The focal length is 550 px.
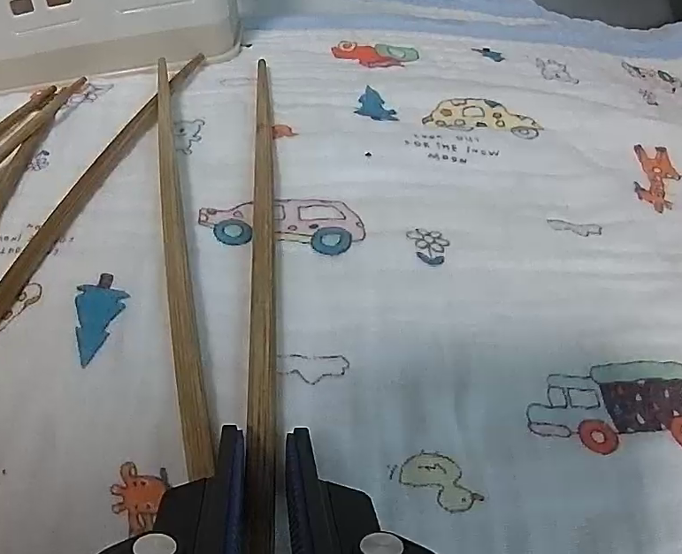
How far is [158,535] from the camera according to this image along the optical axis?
0.242ft

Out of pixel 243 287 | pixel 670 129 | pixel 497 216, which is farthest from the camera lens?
pixel 670 129

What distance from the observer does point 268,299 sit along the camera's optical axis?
0.516 feet

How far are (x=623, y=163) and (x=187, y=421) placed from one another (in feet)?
0.68

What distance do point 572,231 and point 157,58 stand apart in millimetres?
218

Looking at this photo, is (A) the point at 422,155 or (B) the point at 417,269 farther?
(A) the point at 422,155

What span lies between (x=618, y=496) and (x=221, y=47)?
0.27 metres

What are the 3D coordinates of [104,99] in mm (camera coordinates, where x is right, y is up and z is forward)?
(-114, 90, 242)

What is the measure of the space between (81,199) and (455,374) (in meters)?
0.15

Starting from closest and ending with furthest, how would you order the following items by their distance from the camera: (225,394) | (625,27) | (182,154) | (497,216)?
1. (225,394)
2. (497,216)
3. (182,154)
4. (625,27)

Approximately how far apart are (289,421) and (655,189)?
0.594ft

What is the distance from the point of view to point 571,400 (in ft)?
0.46

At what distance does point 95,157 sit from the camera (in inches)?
8.19

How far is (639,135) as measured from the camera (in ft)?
0.76

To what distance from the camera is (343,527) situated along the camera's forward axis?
0.09 m

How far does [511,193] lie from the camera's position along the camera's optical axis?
0.20 m

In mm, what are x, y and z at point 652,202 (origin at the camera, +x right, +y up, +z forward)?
(131, 32, 199)

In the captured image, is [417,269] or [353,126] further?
[353,126]

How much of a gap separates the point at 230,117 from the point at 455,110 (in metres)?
0.10

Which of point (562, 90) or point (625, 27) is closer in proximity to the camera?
point (562, 90)

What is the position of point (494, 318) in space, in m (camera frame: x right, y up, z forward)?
(0.046, -0.012, 0.158)

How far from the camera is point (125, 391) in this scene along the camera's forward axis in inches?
5.34

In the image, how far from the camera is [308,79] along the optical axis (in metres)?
0.25
